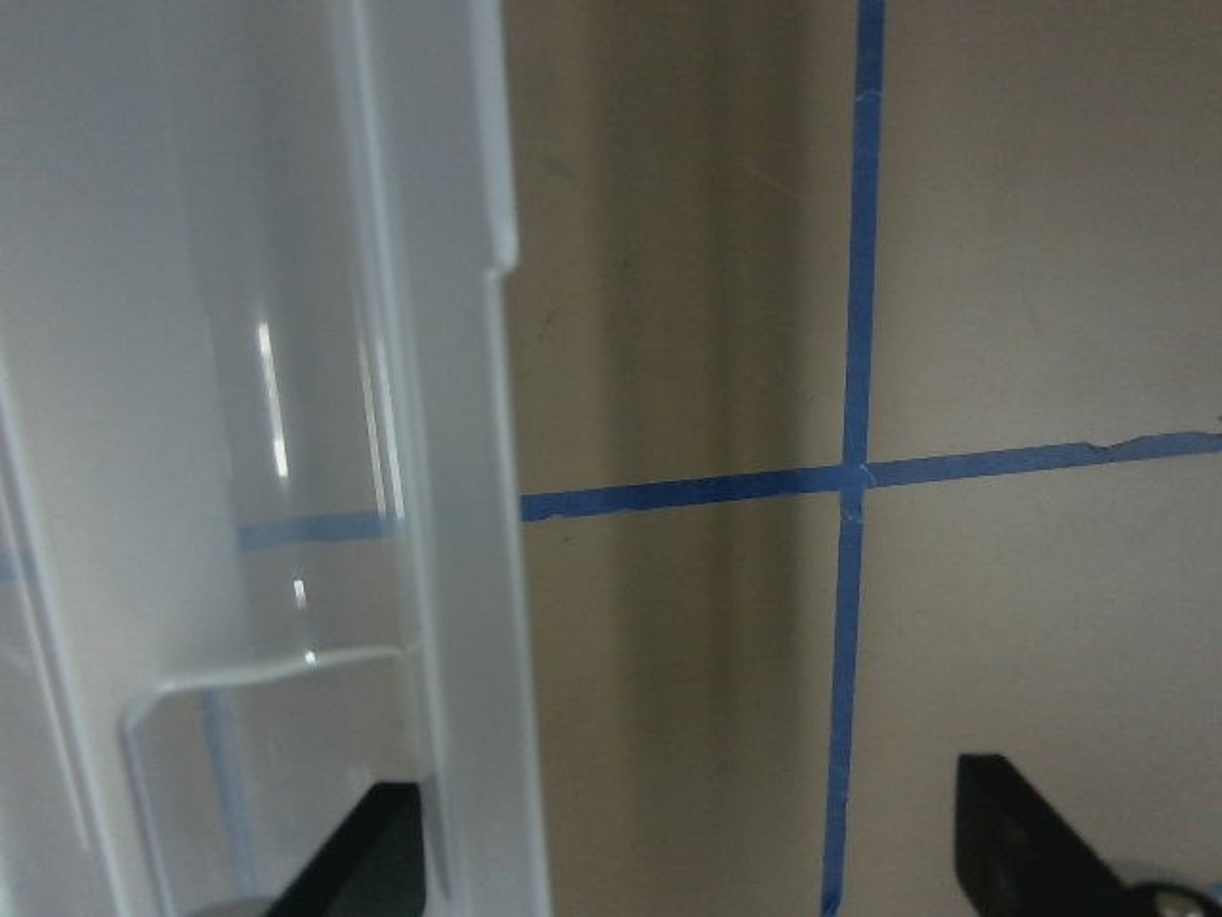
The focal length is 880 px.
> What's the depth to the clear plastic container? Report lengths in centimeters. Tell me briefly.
Estimated at 30 cm.
